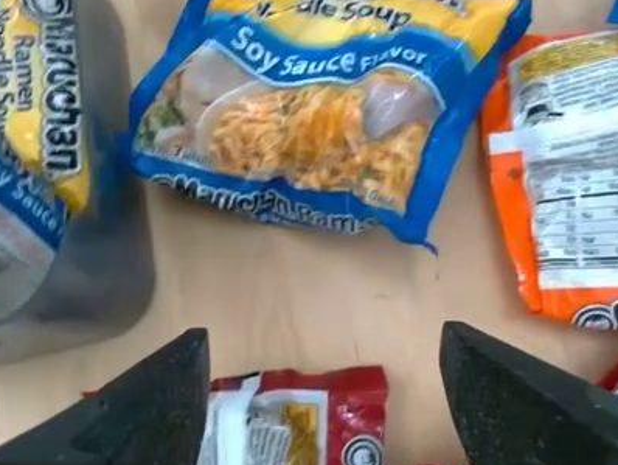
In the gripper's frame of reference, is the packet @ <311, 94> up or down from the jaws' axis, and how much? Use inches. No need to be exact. 2 in up
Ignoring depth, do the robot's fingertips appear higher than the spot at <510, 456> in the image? yes
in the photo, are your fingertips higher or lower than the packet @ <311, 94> lower
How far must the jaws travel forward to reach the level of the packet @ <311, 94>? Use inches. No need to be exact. 4 in
